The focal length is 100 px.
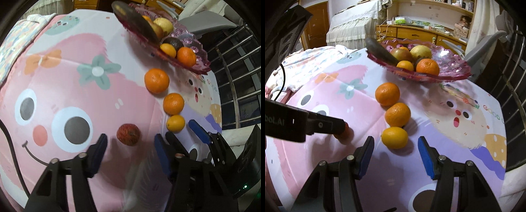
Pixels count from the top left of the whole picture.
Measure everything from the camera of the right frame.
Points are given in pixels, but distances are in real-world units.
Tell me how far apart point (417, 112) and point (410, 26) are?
46.51 inches

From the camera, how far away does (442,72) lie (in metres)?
0.26

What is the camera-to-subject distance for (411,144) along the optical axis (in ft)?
0.48

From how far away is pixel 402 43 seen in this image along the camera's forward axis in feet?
0.98

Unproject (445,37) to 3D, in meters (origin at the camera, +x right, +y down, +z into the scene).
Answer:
(0.509, -0.767, 0.723)

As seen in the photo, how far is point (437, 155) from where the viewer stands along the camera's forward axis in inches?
3.09

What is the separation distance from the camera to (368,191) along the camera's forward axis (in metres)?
0.10

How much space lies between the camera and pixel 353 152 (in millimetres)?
135

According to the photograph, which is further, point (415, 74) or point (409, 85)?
point (409, 85)

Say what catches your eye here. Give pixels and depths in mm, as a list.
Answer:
- lemon (395, 137): 125 mm

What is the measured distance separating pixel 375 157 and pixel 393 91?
0.11m

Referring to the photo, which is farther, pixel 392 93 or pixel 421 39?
pixel 421 39

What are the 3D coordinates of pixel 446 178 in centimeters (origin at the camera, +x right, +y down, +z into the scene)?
(3.5, 4.6, 5.1)

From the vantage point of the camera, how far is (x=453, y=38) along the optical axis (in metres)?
0.69

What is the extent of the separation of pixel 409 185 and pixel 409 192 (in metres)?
0.01

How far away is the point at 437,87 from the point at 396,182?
0.736ft

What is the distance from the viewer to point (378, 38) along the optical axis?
1114mm

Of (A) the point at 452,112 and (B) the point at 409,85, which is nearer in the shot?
(A) the point at 452,112
